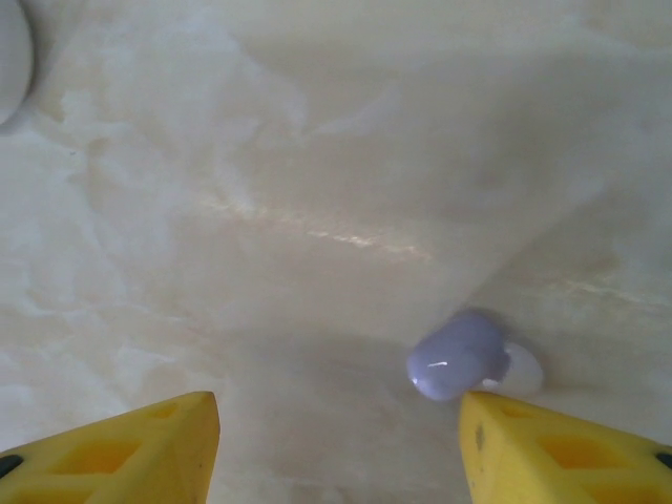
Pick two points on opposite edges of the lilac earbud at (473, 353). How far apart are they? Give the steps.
True size ≈ 2.7 cm
Edges: (407, 359), (525, 349)
Size in pixels = √((525 − 407)² + (359 − 349)²) = 118 px
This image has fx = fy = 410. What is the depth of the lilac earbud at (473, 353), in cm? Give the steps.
Distance from the camera = focal length × true size ÷ size in pixels = 410 × 2.7 ÷ 118 = 9.4 cm
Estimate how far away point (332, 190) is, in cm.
10.3
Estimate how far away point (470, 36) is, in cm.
9.0
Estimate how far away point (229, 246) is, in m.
0.11
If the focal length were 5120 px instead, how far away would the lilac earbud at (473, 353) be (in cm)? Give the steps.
Distance from the camera = focal length × true size ÷ size in pixels = 5120 × 2.7 ÷ 118 = 117.2 cm
